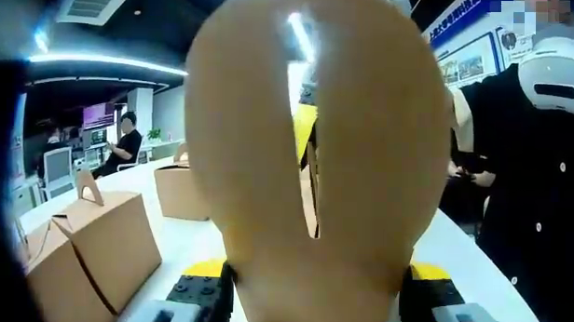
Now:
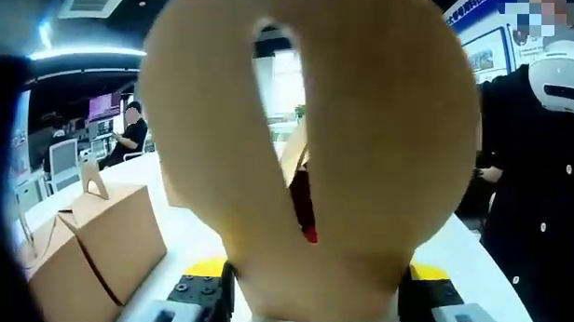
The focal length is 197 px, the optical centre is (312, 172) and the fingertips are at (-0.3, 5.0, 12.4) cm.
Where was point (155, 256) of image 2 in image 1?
[149, 265]
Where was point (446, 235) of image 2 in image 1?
[445, 238]
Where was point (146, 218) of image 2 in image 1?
[141, 226]
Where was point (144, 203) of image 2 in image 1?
[139, 211]
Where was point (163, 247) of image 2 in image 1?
[158, 256]
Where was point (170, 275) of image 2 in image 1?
[166, 282]
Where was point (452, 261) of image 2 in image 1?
[453, 264]
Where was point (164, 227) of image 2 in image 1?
[159, 236]
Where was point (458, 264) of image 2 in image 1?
[460, 267]
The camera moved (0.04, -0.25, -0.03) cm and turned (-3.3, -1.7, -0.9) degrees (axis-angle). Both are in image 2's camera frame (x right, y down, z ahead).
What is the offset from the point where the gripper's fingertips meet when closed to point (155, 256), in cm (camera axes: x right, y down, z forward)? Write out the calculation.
Match in image 1: (149, 265)
Lens distortion: too large to triangulate
Depth ≈ 14.5 cm
Right of the camera ≈ -16.7 cm
Down from the camera ≈ 9.0 cm
Offset = (right, down, depth) - fingertips = (-16.7, 9.0, 14.5) - (-0.3, 5.0, 12.4) = (-16.4, 4.0, 2.1) cm
Would closing now pinch that exact spot? no
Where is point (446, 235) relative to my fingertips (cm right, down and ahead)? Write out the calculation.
Match in image 1: (445, 238)
Lens distortion: too large to triangulate
Depth ≈ 20.7 cm
Right of the camera ≈ 17.8 cm
Down from the camera ≈ 8.5 cm
Offset = (right, down, depth) - fingertips = (17.8, 8.5, 20.7) - (-0.3, 5.0, 12.4) = (18.1, 3.5, 8.3) cm
Would closing now pinch that exact spot? no
